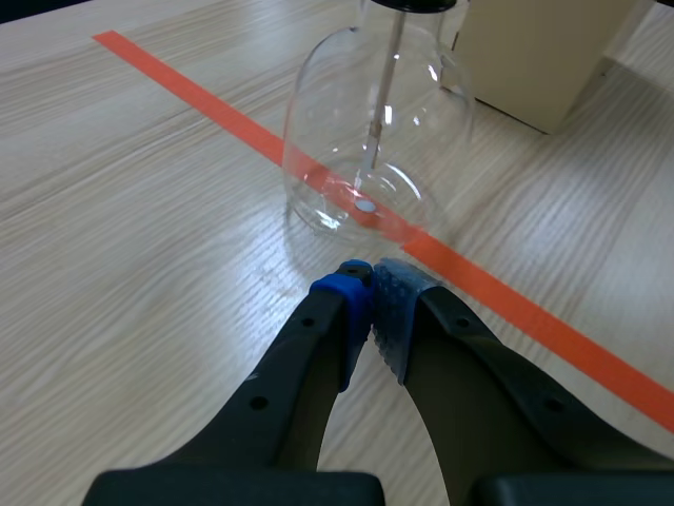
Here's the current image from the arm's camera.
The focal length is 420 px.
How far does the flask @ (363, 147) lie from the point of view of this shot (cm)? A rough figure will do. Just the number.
17

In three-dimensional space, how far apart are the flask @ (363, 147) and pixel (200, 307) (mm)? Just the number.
106

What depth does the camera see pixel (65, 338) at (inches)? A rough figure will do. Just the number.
7

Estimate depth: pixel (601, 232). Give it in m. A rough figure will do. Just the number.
0.25

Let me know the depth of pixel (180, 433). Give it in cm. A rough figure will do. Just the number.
16

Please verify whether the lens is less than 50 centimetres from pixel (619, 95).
yes

